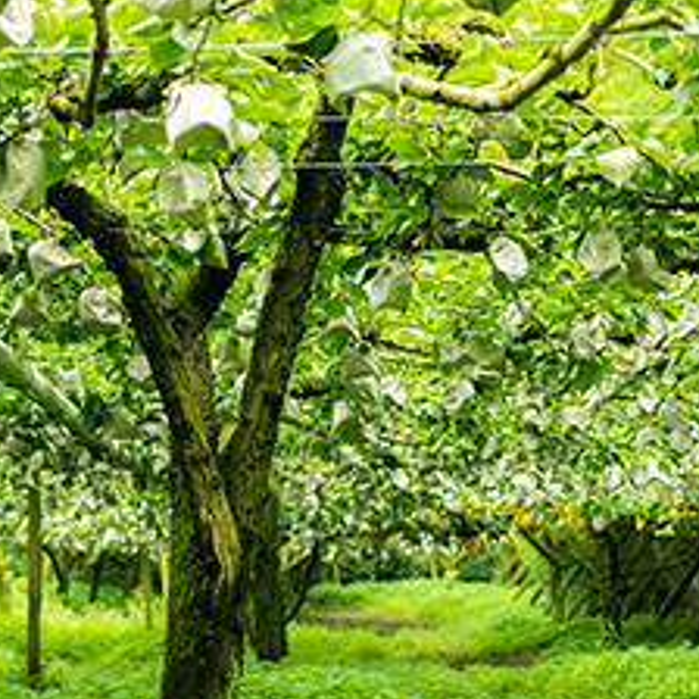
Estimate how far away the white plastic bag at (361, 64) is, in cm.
228.3
